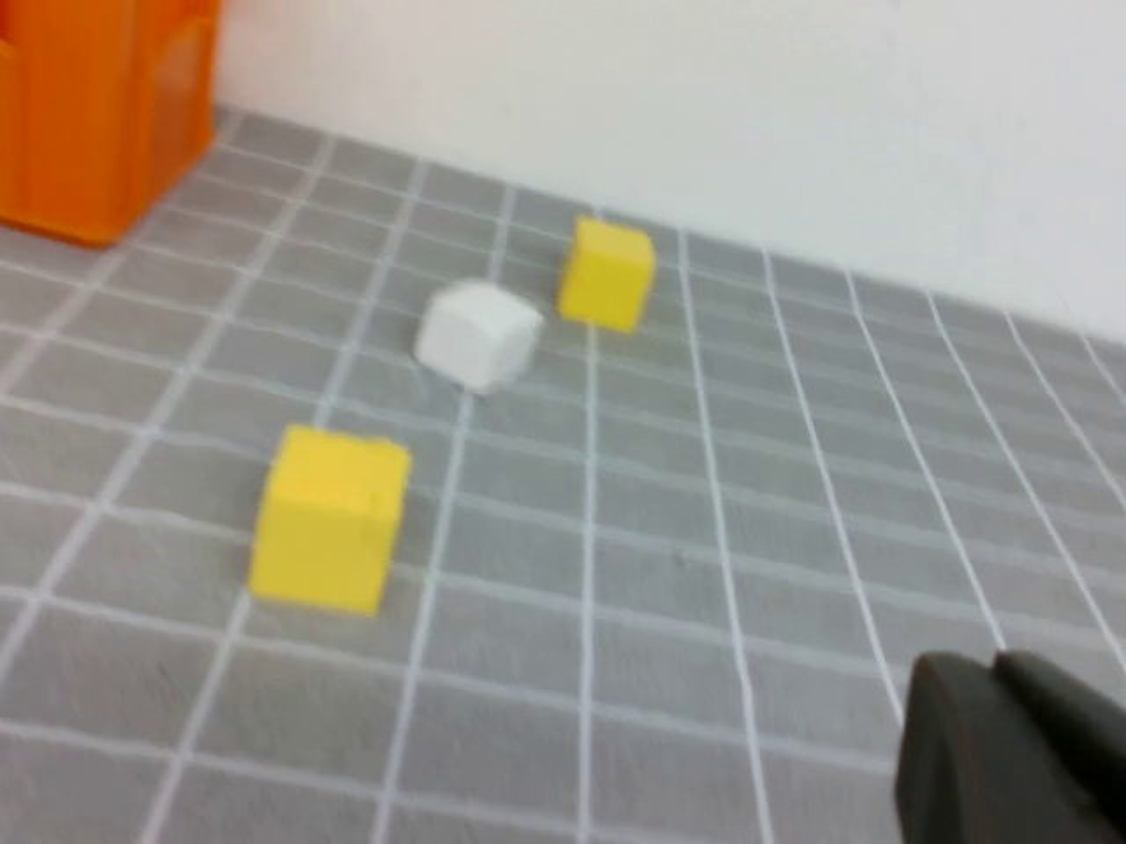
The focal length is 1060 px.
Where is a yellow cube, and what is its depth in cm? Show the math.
Location: (329, 514)
Edge pixels: (315, 603), (344, 435)
Size in pixels = √((344 − 315)² + (603 − 435)²) = 170 px
Real size ≈ 4.8 cm
Distance from the camera = focal length × real size ÷ size in pixels = 1060 × 4.8 ÷ 170 = 29.9 cm
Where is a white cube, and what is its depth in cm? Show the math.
Location: (479, 334)
Edge pixels: (427, 309), (529, 362)
Size in pixels = √((529 − 427)² + (362 − 309)²) = 115 px
Real size ≈ 4.7 cm
Distance from the camera = focal length × real size ÷ size in pixels = 1060 × 4.7 ÷ 115 = 43.3 cm
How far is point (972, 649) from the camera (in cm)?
36.3
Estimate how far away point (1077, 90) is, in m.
0.568
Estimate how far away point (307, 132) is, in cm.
57.2
